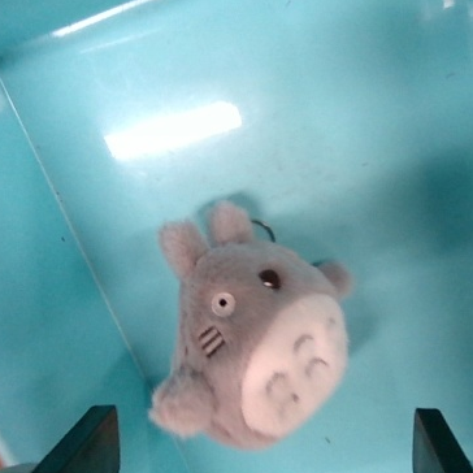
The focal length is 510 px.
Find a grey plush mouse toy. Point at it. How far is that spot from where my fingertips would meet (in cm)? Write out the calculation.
Where the fingertips would meet: at (266, 437), depth ≈ 16.4 cm
Grey plush mouse toy: at (260, 357), depth ≈ 20.2 cm
Forward = object depth - fingertip depth = 20.2 - 16.4 = 3.8 cm
Right of the fingertips ≈ -0.5 cm
Down from the fingertips ≈ -1.8 cm
Distance = sqrt(forward^2 + right^2 + down^2) = sqrt(3.8^2 + (-0.5)^2 + (-1.8)^2) = 4.2 cm
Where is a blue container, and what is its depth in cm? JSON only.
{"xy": [413, 98], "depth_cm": 23.9}
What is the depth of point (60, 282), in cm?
24.4
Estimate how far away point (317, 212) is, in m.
0.257
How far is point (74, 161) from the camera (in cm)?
25.1
